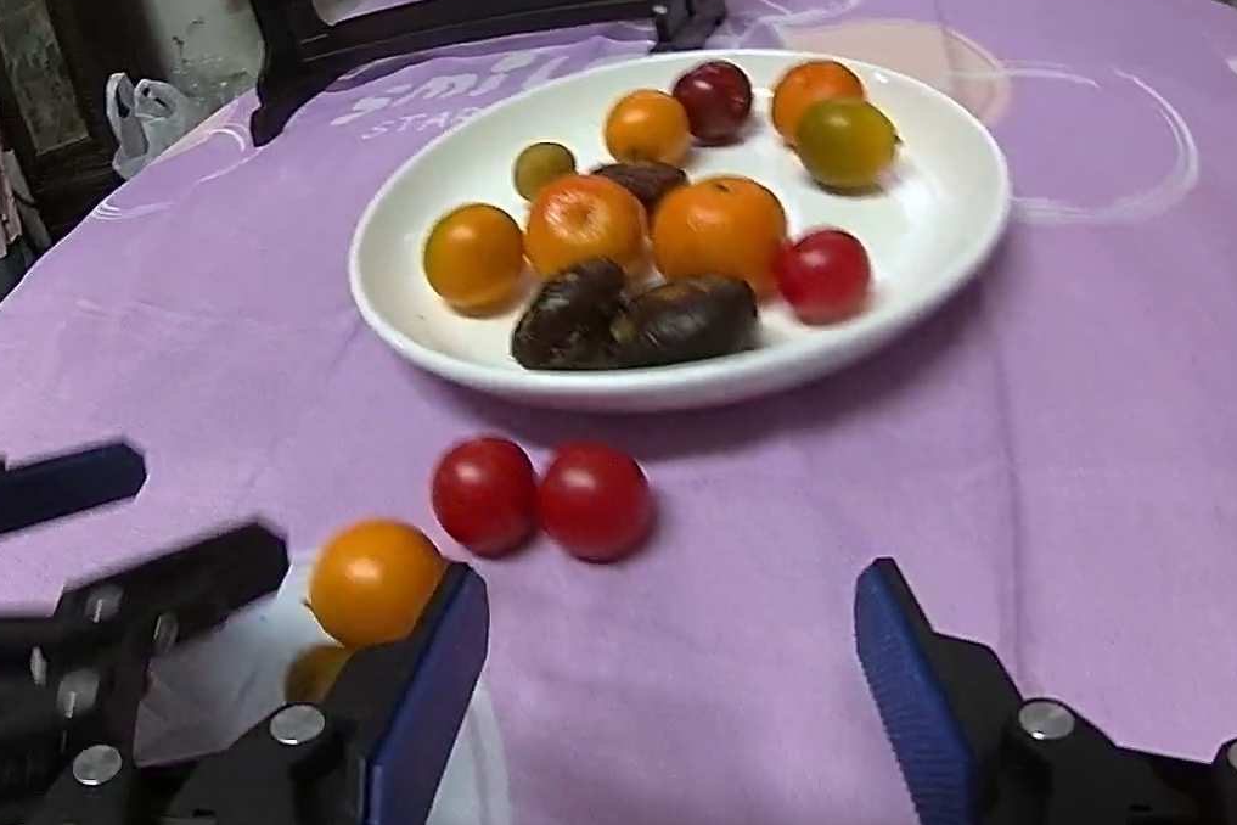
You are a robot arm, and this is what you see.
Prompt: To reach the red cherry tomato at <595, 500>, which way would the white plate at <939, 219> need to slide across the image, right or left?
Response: left

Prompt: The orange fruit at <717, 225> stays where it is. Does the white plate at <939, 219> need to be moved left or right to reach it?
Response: left

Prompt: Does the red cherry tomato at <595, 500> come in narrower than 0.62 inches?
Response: no

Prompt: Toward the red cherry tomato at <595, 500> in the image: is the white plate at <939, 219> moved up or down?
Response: down

